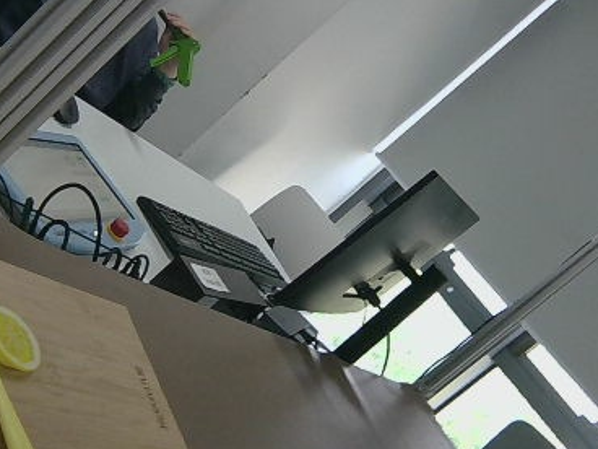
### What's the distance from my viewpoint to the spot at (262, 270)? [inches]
The depth is 63.7 in.

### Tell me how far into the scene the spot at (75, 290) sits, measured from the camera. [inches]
Looks like 28.6 in.

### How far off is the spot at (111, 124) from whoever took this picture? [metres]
Around 1.602 m.

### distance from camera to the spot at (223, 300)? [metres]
Roughly 1.216 m from the viewpoint.

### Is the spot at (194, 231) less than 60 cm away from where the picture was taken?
No

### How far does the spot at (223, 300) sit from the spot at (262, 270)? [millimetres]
It's about 404 mm.

